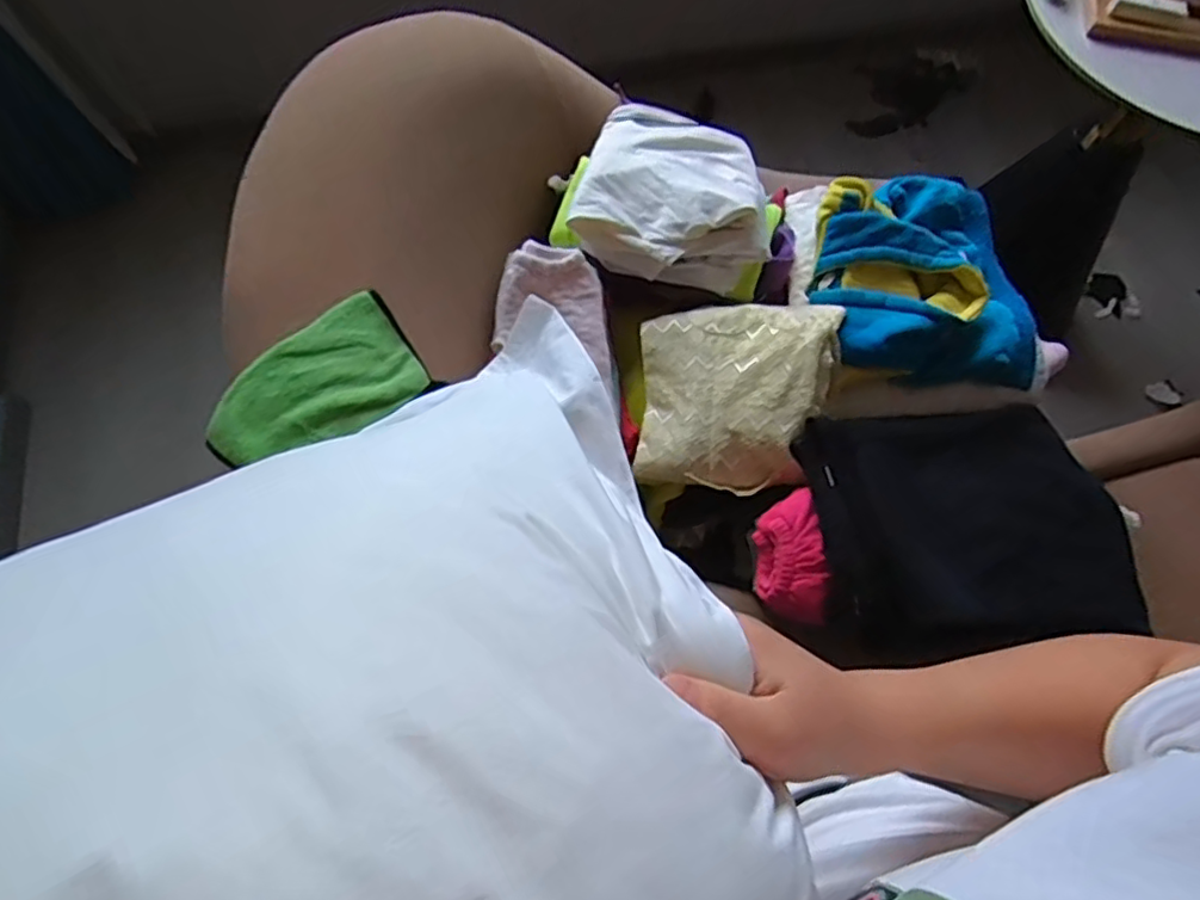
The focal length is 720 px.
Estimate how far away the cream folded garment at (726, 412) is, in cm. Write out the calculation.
Endpoints: (641, 359), (837, 359)
Real size ≈ 22.5 cm
Size in pixels = 837 - 641 = 196 px
Depth = focal length * real size / size in pixels = 720 * 22.5 / 196 = 82.7 cm
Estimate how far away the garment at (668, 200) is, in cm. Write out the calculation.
Endpoints: (582, 175), (770, 241)
Real size ≈ 24.6 cm
Size in pixels = sqrt((770 - 582)^2 + (241 - 175)^2) = 199 px
Depth = focal length * real size / size in pixels = 720 * 24.6 / 199 = 89.0 cm
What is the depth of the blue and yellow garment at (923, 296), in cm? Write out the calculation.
Endpoints: (808, 302), (1025, 302)
Real size ≈ 26.5 cm
Size in pixels = 1025 - 808 = 217 px
Depth = focal length * real size / size in pixels = 720 * 26.5 / 217 = 87.9 cm
